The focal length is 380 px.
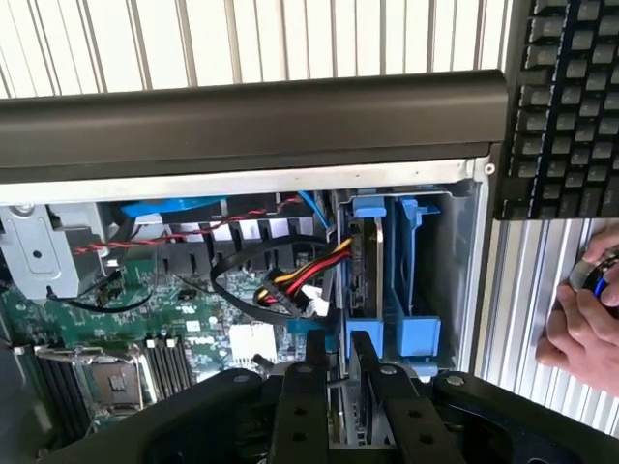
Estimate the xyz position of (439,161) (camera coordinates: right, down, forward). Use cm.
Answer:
(6.1, -3.5, 17.7)

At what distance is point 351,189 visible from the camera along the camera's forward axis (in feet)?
0.663

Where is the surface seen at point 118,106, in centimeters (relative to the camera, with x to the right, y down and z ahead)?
(-8.7, -5.9, 17.2)

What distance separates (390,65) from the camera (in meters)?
0.320

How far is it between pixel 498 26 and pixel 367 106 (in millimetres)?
223

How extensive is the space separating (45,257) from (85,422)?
0.269 meters

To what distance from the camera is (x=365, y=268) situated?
216 mm

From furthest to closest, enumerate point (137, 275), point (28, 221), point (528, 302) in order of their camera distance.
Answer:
1. point (528, 302)
2. point (137, 275)
3. point (28, 221)

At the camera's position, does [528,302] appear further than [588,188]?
Yes

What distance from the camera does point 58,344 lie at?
1.307 feet

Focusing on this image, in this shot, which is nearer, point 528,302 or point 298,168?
point 298,168

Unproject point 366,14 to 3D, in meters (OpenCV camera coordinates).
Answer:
(0.047, -0.182, 0.309)

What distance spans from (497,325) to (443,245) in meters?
0.220

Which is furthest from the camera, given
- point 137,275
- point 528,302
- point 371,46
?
point 528,302

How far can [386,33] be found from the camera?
1.027 feet

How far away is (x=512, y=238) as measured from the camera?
1.229 feet

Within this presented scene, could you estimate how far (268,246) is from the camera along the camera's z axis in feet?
0.886

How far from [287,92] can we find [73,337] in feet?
1.216

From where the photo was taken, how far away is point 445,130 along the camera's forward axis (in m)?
0.170

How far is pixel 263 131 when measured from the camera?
171mm

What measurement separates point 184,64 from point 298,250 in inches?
7.49

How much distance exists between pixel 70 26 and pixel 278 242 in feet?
0.836

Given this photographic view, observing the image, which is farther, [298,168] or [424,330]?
[424,330]
